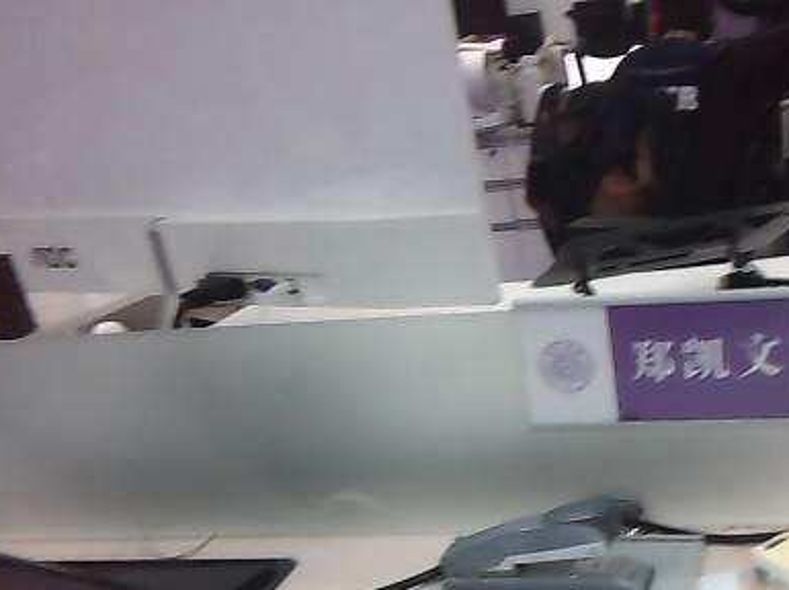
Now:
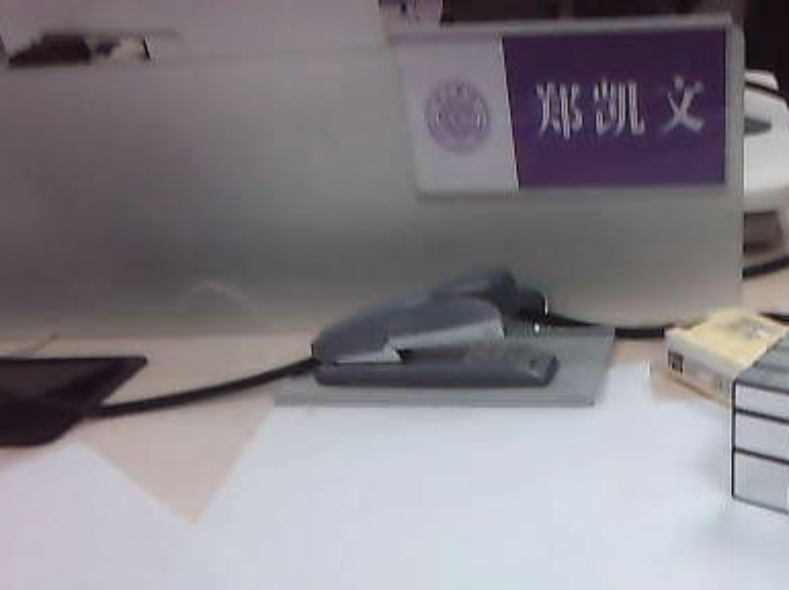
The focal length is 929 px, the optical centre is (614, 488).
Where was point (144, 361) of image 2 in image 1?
[293, 563]
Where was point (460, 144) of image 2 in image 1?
[567, 387]
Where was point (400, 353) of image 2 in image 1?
[517, 567]
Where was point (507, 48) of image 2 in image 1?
[611, 313]
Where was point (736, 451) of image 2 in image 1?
out of view
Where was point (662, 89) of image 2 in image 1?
[744, 343]
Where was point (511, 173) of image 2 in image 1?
[611, 409]
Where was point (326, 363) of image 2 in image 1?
[454, 576]
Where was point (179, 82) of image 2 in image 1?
[333, 337]
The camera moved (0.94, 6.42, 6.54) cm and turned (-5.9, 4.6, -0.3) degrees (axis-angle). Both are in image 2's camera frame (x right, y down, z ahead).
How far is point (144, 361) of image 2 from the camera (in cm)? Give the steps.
In image 1: (293, 563)
Lens distortion: small
Without the rotation = (293, 563) rotated by (5.9, -4.6, 0.3) degrees = (208, 466)
Shift in y = 466 - 361 = 105 px
Pixels from centre = 466 - 488 = -22 px
Depth = (focal length * move down - pixels from centre * move ahead) / shift = (929 * 6.42 - (-22) * 6.54) / 105 = (5964.18 - (-143.88)) / 105 = 6108.06 / 105 = 58.2 cm
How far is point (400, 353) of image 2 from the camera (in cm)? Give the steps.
In image 1: (517, 567)
Lens distortion: small
Without the rotation = (517, 567) rotated by (5.9, -4.6, 0.3) degrees = (441, 471)
Shift in y = 471 - 353 = 118 px
Pixels from centre = 471 - 488 = -17 px
Depth = (focal length * move down - pixels from centre * move ahead) / shift = (929 * 6.42 - (-17) * 6.54) / 118 = (5964.18 - (-111.18)) / 118 = 6075.36 / 118 = 51.5 cm
